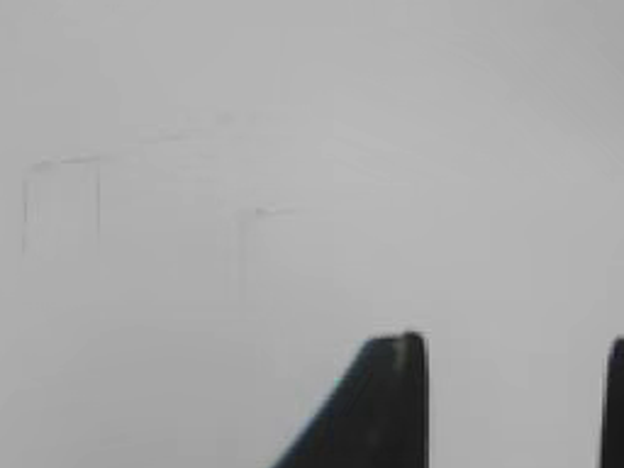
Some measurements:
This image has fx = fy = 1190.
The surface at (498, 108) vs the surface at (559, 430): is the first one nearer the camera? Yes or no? No.
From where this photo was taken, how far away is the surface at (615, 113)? Approx. 0.452 m.
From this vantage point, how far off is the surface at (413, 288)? Approx. 0.417 m.
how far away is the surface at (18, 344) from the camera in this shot Approx. 0.424 m.
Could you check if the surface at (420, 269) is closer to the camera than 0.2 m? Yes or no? No.
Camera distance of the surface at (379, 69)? Approx. 0.480 m.
